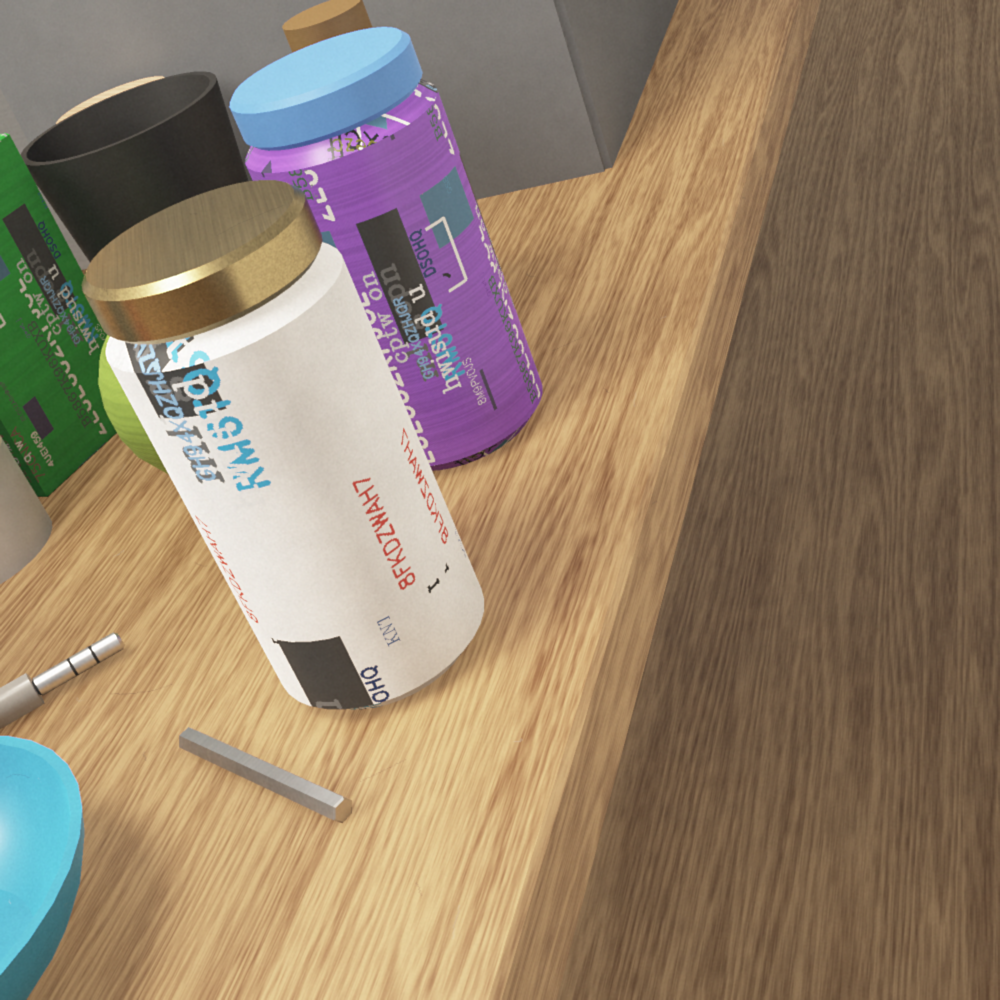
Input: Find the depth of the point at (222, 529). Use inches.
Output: 14.1 inches.
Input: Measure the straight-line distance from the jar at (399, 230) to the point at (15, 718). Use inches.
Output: 7.6 inches.
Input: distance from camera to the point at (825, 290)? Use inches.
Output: 82.0 inches.
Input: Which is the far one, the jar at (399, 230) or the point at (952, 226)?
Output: The point at (952, 226).
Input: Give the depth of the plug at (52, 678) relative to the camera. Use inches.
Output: 17.5 inches.
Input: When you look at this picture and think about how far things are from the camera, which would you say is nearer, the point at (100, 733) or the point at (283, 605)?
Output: The point at (283, 605).
